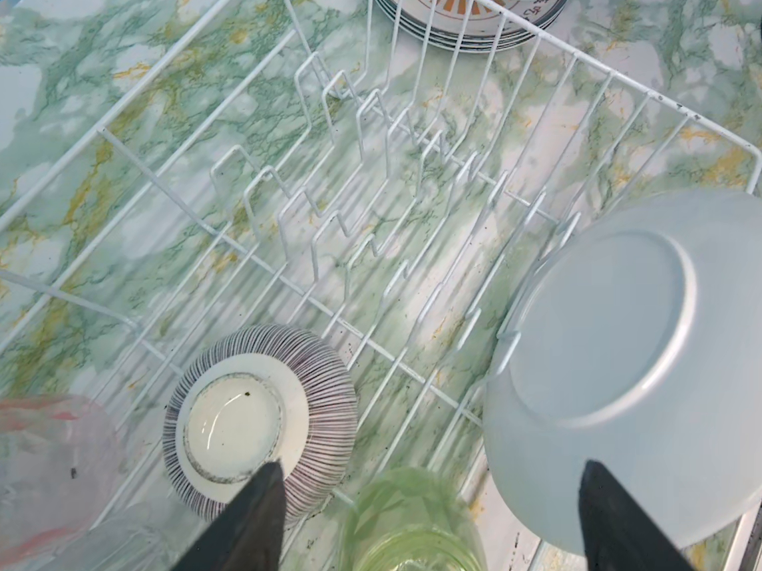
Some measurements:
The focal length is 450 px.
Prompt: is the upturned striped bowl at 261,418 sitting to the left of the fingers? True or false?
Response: True.

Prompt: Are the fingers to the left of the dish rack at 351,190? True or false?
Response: False.

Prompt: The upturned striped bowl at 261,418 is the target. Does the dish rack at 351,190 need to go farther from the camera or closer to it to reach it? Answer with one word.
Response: Closer.

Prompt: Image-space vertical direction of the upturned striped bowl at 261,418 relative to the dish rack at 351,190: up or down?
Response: Down.

